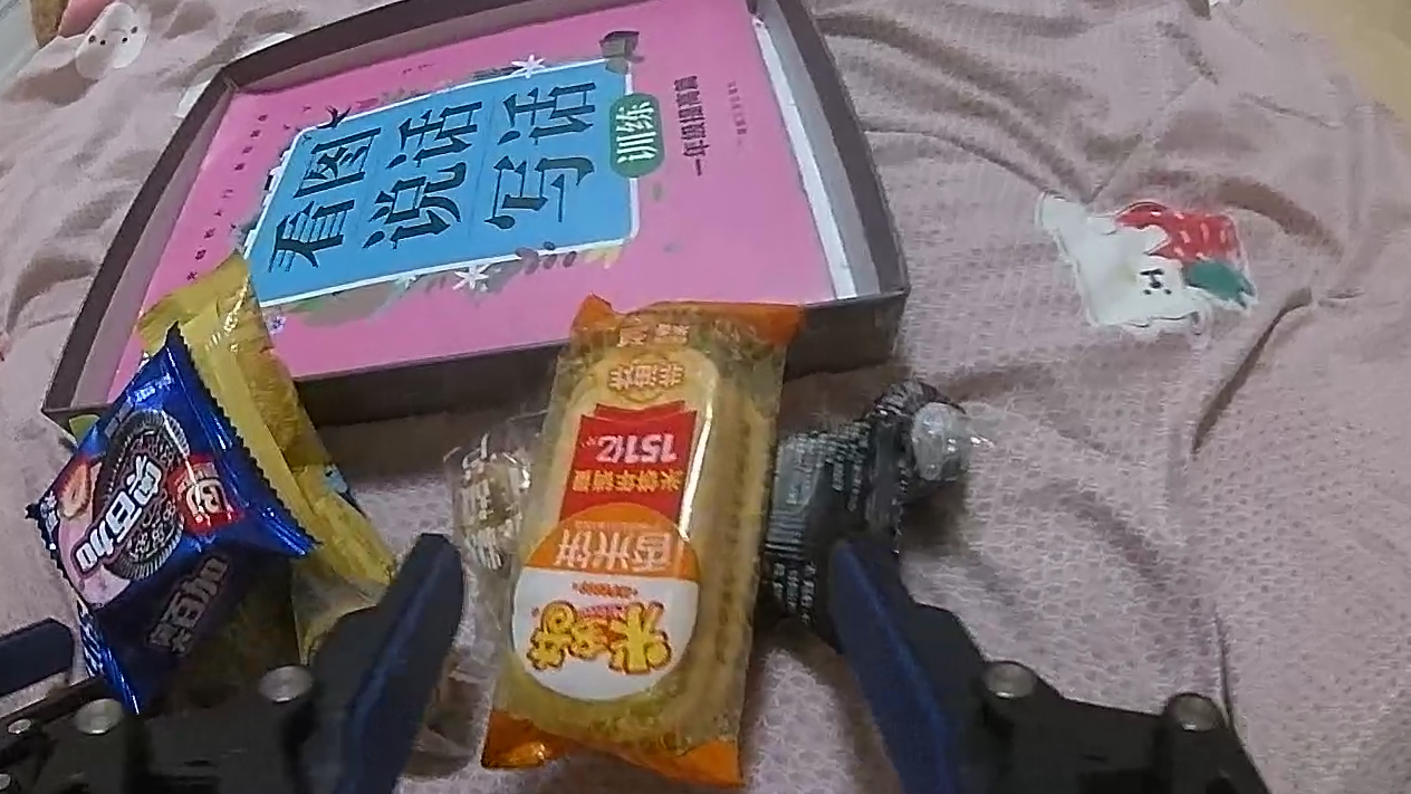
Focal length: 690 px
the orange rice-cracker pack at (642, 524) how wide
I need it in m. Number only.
0.046
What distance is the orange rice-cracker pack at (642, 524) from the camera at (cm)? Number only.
12.0
